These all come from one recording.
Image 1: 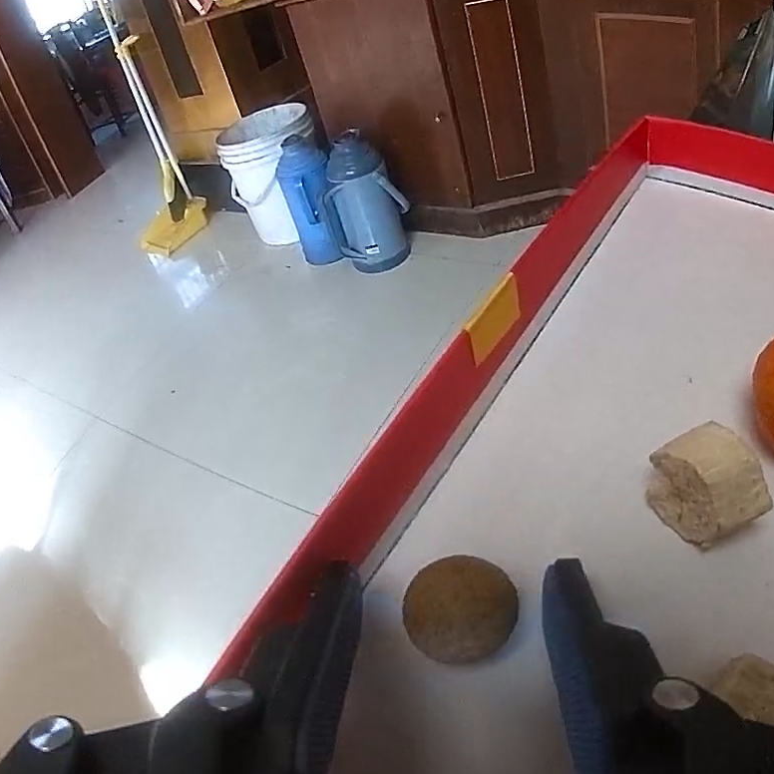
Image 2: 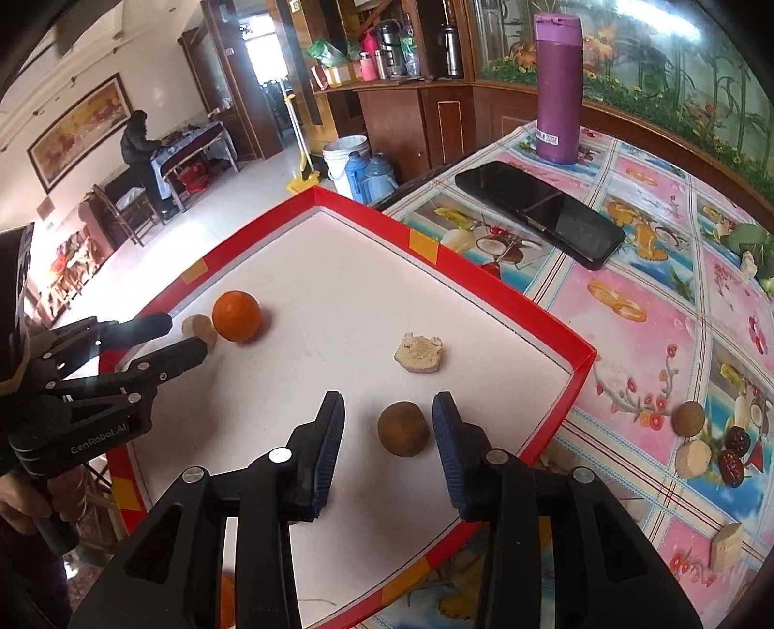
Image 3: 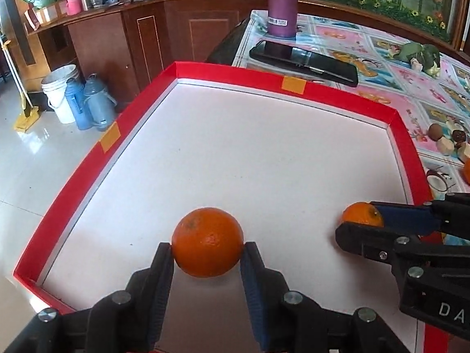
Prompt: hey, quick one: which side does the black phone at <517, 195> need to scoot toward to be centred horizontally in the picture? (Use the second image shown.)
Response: Left.

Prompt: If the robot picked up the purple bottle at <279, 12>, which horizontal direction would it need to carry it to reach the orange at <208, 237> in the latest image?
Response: Left.

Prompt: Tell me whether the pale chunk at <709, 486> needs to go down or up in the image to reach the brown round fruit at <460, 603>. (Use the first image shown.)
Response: Down.

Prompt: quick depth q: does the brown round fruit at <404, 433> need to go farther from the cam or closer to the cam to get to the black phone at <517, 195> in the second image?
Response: Farther.

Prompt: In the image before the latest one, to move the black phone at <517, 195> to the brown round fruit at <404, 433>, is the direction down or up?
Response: Down.

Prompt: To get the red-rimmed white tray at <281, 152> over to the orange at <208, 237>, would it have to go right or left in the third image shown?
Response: Left.

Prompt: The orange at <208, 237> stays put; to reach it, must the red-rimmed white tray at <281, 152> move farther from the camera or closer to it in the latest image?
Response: Closer.

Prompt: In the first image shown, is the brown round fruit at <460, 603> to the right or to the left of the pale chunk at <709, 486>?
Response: Left.

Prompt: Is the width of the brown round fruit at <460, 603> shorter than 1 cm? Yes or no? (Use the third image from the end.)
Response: No.

